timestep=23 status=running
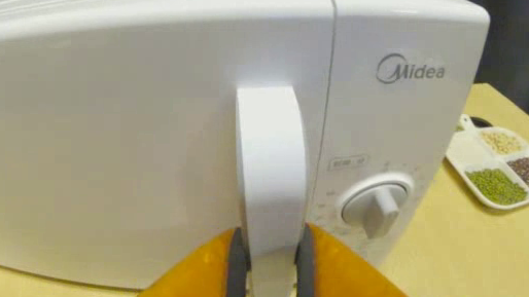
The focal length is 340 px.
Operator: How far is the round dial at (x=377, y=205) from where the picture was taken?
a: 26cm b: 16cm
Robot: b
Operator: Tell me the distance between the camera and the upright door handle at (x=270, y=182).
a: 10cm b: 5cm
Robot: a
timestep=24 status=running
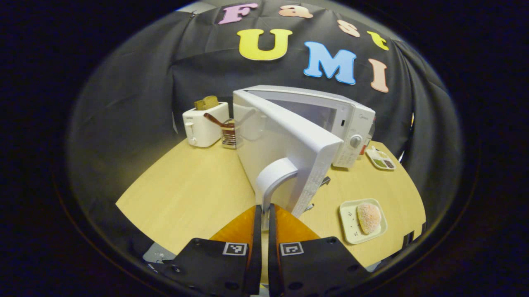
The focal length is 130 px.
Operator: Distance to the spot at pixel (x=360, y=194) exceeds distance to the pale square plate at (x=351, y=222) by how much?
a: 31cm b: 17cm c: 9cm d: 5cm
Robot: c
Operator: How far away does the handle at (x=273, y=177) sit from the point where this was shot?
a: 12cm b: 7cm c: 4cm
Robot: a
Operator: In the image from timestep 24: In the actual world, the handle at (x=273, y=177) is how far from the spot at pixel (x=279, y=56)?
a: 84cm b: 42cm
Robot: a
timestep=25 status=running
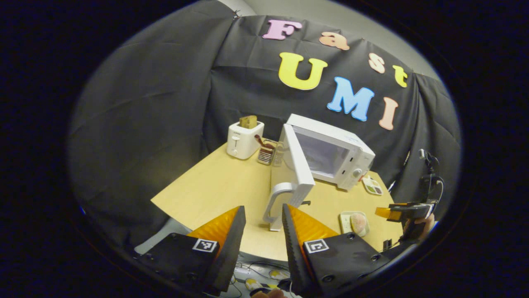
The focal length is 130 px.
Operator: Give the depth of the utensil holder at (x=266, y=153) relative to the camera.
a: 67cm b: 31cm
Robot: a
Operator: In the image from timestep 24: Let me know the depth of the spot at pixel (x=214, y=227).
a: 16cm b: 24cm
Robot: b
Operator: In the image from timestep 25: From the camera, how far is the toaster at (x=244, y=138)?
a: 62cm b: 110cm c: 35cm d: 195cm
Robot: a
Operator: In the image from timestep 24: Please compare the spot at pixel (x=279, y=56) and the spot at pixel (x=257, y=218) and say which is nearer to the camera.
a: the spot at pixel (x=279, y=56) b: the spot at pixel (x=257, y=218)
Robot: b
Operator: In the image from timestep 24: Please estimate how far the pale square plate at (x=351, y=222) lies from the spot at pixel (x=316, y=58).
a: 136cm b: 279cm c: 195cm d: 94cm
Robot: d
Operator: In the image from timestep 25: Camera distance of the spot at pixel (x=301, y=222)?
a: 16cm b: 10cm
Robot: b
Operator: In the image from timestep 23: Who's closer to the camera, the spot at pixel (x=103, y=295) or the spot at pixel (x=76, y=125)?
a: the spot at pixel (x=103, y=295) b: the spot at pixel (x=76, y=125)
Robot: b
